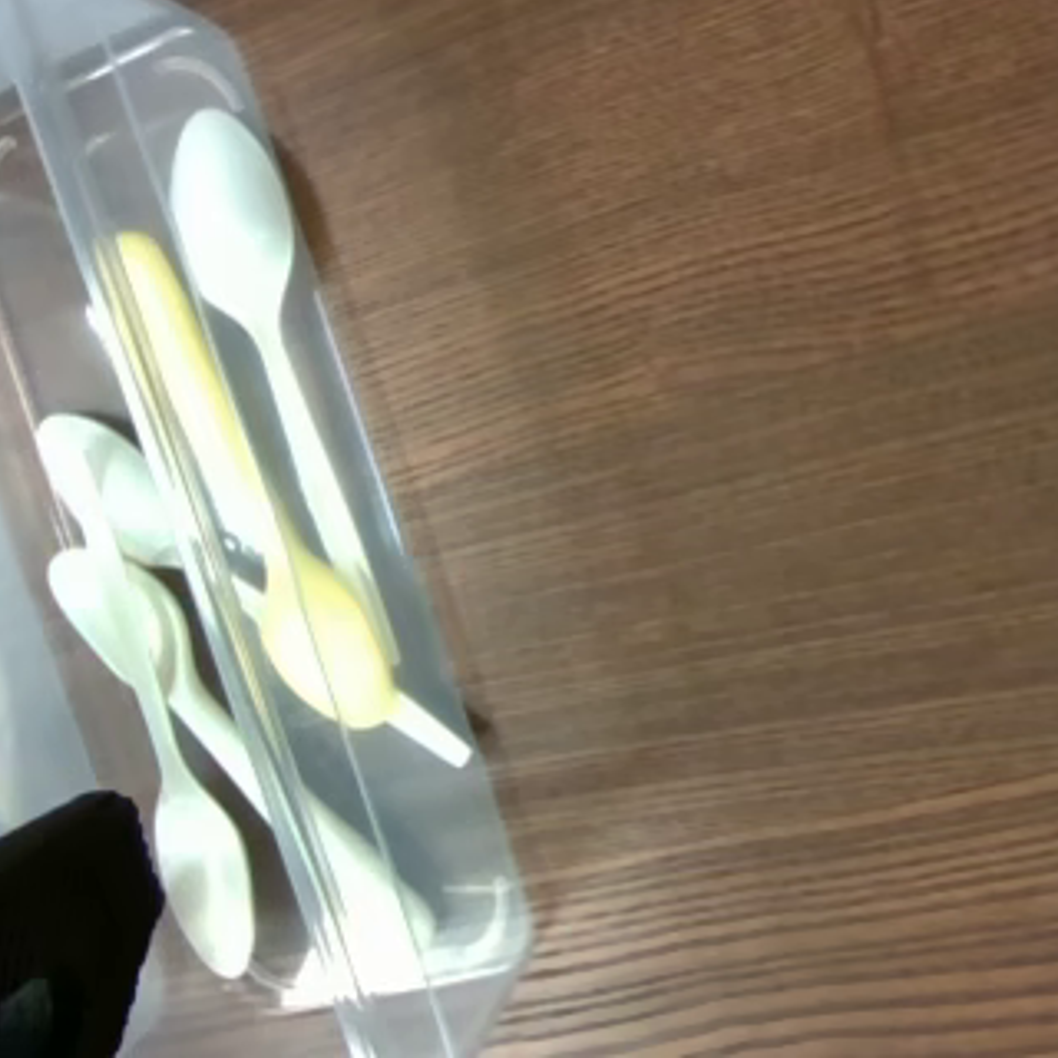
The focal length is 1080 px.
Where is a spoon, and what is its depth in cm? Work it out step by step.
Position in the image: (203, 871)
Edge pixels: (83, 550), (243, 974)
Apparent size = sqrt((243 - 83)^2 + (974 - 550)^2) = 453 px
Real size: about 13.7 cm
Depth = focal length * real size / apparent size = 1080 * 13.7 / 453 = 32.7 cm
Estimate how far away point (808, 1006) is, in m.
0.30
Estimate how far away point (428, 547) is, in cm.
30.8
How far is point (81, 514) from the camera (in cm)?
32.3
